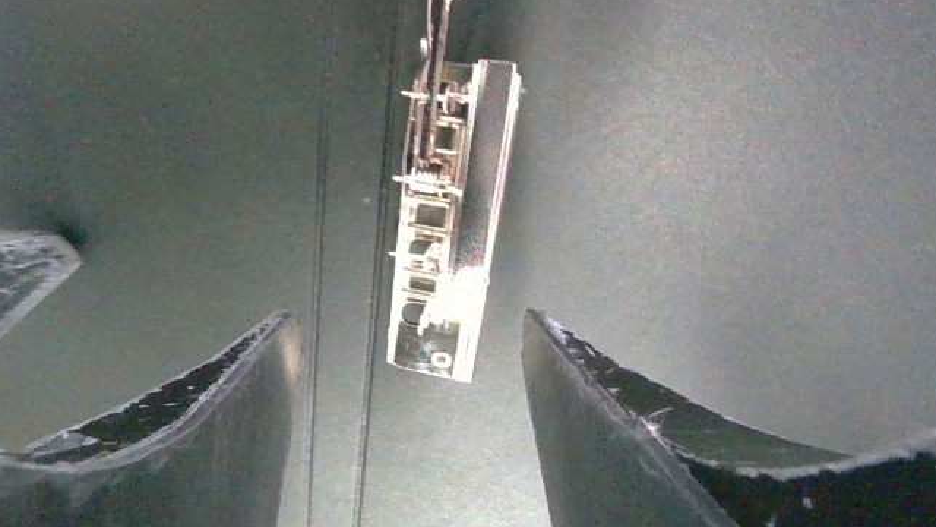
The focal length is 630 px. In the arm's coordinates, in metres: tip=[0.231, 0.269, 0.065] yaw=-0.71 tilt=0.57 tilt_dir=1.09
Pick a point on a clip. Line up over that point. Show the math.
Clip: at (454, 220)
Spot straight below the gripper: (433, 259)
Error right in the picture ≈ 0.007 m
Error up in the picture ≈ 0.012 m
Picture right, in the arm's axes = (cos(yaw), sin(yaw)) = (cos(-0.71), sin(-0.71)) = (0.758, -0.652)
Picture up, in the arm's axes = (-sin(yaw), cos(yaw)) = (0.652, 0.758)
Move = error right × picture right + error up × picture up = 0.007 × (0.758, -0.652) + 0.012 × (0.652, 0.758) = (0.013, 0.005) m
Goal = tip + move = (0.231, 0.269) + (0.013, 0.005) = (0.244, 0.274) m
Length of the move = √(0.013² + 0.005²) = 0.014 m
Lined up already (within 0.02 m)? 0.014 < 0.02, so yes
